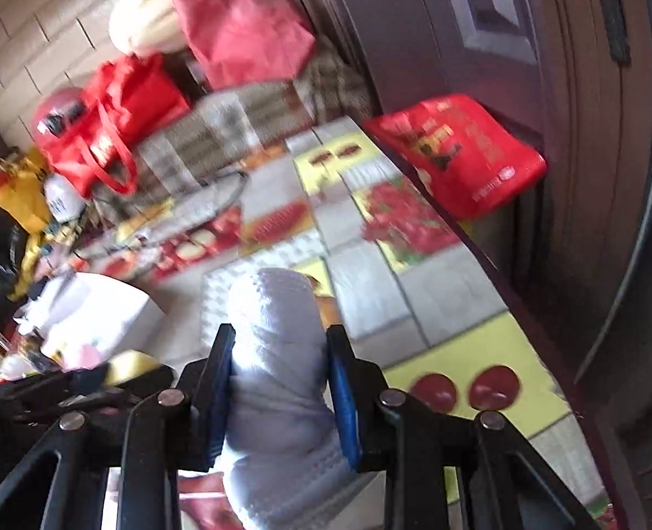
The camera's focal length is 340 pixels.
Q: distance between the point at <356, 417> and the point at <241, 422> in mm? A rough figure will do. Digits only.
Answer: 34
Q: distance between the point at <213, 481> and the point at <244, 82> in mm? A rough figure will do. Digits only.
Answer: 691
Q: distance between the point at <342, 0> and the point at <502, 77> in mm? A rough figure will do. Digits only.
Answer: 346
please estimate depth for the point at <213, 481>
Measure in mm. A rough figure will do. Digits only.
Answer: 224
Which one's further back, the point at <241, 422> or the point at <318, 158>?
Answer: point at <318, 158>
Does the point at <502, 77> fall at a range of less than 800 mm from the camera? Yes or no?
Answer: yes
Which would the camera see as farther away: the point at <356, 417> or the point at <342, 0>?
Answer: point at <342, 0>
Compute the depth of the point at <244, 82> in camera coordinates. Measure in mm. A rough figure will do. Digits only.
Answer: 619
